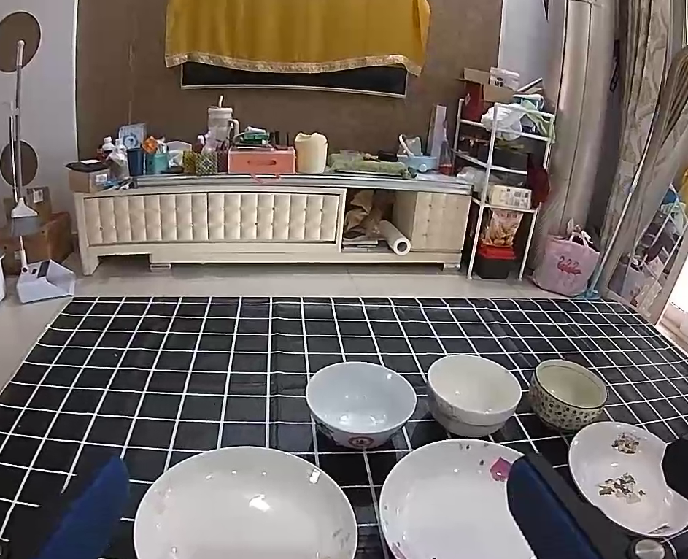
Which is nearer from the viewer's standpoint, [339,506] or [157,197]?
[339,506]

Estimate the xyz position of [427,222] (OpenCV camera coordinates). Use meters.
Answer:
(0.380, -0.259, 2.000)

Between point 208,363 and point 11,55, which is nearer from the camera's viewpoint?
point 208,363

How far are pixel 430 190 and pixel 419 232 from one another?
199 mm

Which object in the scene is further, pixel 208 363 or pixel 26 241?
pixel 26 241

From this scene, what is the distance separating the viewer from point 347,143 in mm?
2088

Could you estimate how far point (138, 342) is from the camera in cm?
58.5

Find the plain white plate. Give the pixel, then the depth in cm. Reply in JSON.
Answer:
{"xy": [245, 534], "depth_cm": 32.5}

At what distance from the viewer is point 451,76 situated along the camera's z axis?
204.0 cm

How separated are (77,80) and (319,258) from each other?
1.473m

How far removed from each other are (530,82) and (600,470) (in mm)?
2219

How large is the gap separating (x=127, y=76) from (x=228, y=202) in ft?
2.767

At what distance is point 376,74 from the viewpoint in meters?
1.937

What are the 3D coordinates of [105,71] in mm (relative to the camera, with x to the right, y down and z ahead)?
(-1099, -1019, 1738)

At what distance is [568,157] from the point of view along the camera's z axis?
1.904 metres

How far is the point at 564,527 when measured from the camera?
79 millimetres

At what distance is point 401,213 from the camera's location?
2.100 meters

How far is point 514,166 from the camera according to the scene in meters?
1.873
